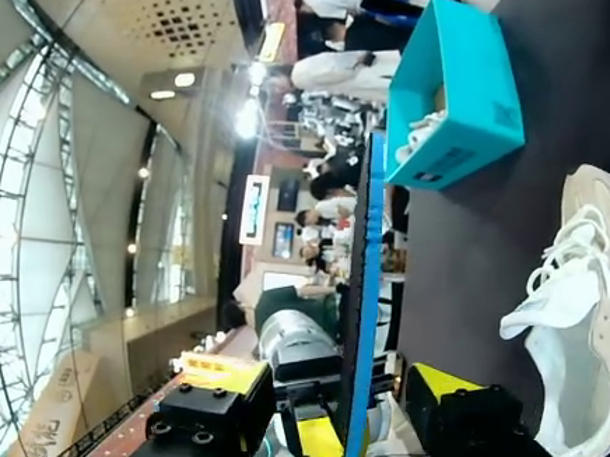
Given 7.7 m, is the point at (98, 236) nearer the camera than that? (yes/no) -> Yes.
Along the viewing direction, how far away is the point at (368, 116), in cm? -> 403.1
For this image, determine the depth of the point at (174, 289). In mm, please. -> 6046
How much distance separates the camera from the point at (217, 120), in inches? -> 223.2
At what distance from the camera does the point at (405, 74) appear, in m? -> 0.657
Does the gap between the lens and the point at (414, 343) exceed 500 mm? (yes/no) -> Yes.
